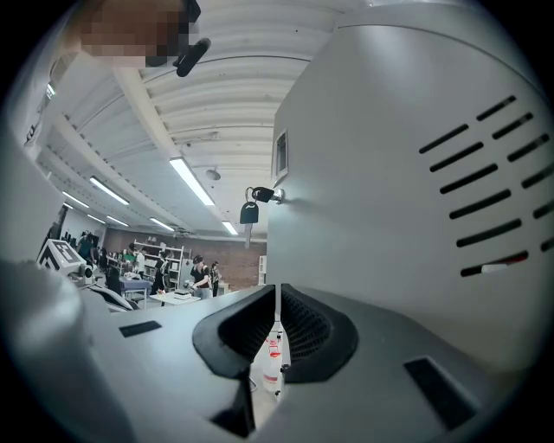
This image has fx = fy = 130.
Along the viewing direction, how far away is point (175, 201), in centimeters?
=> The depth is 288.1 centimeters.
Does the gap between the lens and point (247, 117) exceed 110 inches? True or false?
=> false
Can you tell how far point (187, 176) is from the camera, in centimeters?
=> Estimated at 153.5 centimeters.
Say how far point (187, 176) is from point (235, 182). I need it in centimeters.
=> 89.8 centimeters
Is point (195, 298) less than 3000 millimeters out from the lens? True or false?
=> true
